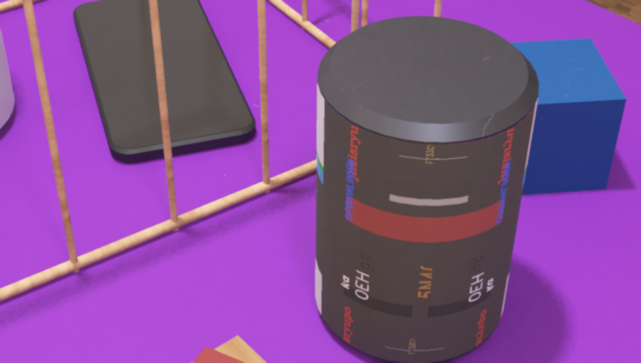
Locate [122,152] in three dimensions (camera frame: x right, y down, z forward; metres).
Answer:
(-0.090, -0.013, 0.492)

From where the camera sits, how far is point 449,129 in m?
0.335

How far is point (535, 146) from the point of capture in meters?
0.466

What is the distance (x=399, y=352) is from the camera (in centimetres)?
39.5

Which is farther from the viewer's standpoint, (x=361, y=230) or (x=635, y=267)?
(x=635, y=267)

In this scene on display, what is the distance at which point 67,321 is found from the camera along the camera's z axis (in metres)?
0.419

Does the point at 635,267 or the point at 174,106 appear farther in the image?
the point at 174,106

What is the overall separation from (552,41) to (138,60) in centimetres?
20.6

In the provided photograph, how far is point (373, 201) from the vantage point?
14.01 inches

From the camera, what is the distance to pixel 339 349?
41.0cm

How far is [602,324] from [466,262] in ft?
0.273

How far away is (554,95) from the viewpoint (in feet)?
1.498

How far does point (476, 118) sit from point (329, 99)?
48mm

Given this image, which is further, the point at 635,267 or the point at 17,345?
the point at 635,267

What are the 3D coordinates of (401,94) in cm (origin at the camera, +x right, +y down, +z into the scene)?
(2.6, -2.8, 34.8)

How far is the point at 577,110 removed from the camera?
0.456 m

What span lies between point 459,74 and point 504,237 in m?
0.061

